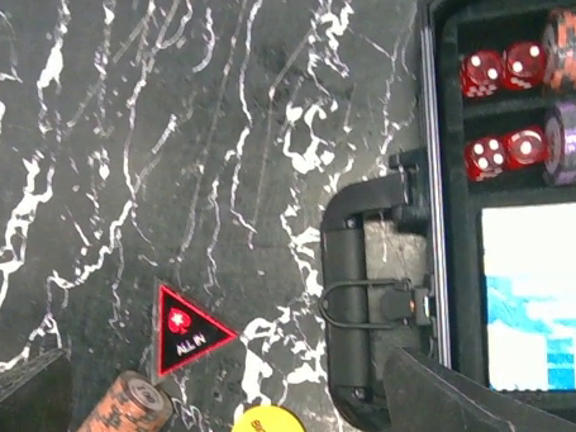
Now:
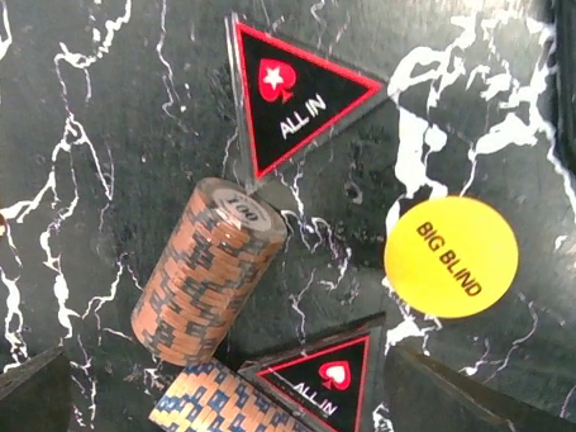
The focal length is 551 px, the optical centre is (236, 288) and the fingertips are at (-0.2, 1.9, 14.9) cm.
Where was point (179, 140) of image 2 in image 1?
[116, 343]
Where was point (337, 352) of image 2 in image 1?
out of view
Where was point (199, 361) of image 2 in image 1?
out of view
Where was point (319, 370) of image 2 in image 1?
out of view
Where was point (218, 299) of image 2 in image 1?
out of view
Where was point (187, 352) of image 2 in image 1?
out of view
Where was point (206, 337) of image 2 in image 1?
out of view
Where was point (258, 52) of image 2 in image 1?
[171, 303]
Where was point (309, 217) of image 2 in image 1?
[189, 405]
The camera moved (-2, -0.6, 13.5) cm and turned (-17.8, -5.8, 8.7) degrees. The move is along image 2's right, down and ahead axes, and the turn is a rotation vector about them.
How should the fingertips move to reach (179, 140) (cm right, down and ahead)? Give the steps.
In image 1: (116, 343)
Lens distortion: small
With the camera's turn undone = (116, 343) rotated by (17.8, 5.8, -8.7) degrees = (169, 184)
Disparity in y = 184 - 140 = 44 px
Pixels from centre = 184 - 288 = -104 px
Depth = (focal length · move down - pixels from centre · move ahead) / disparity = (551 · (-0.6) - (-104) · 13.5) / 44 = (-330.6 - (-1404)) / 44 = 1073.4 / 44 = 24.4 cm
Right of the camera = (x - centre x) · depth / focal length = (179 - 236) · 24.4 / 551 = -2.5 cm
Down from the camera = (y - centre y) · depth / focal length = (140 - 288) · 24.4 / 551 = -6.6 cm
Offset = (right, down, depth) - fingertips = (-2.5, -6.6, 24.4) - (-0.2, 1.9, 14.9) = (-2.3, -8.5, 9.5) cm
Between the fingers? no
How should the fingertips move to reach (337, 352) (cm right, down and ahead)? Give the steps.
In image 1: out of view, so can't triangulate
Depth by eye ≈ 23.6 cm
Right of the camera = (x - centre x) · depth / focal length = (337 - 236) · 23.6 / 551 = 4.3 cm
Down from the camera = (y - centre y) · depth / focal length = (352 - 288) · 23.6 / 551 = 2.7 cm
Offset = (right, down, depth) - fingertips = (4.3, 2.7, 23.6) - (-0.2, 1.9, 14.9) = (4.5, 0.8, 8.7) cm
Between the fingers? no
